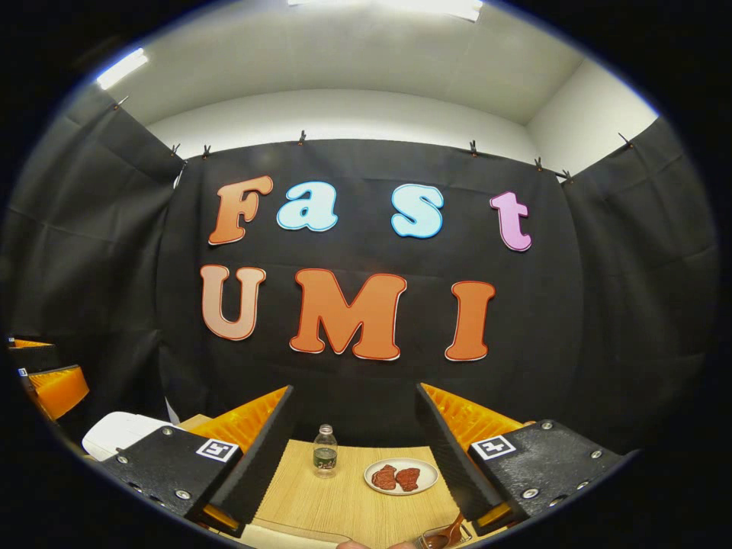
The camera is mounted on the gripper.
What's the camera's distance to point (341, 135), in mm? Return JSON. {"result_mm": 964}
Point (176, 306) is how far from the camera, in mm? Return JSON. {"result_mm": 737}
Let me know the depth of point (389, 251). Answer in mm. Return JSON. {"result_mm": 798}
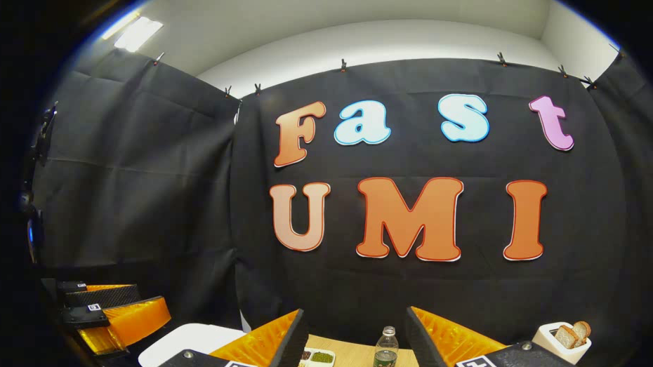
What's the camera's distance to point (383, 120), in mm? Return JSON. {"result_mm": 814}
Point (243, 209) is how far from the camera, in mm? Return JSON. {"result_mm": 1004}
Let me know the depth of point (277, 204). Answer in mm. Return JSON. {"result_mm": 941}
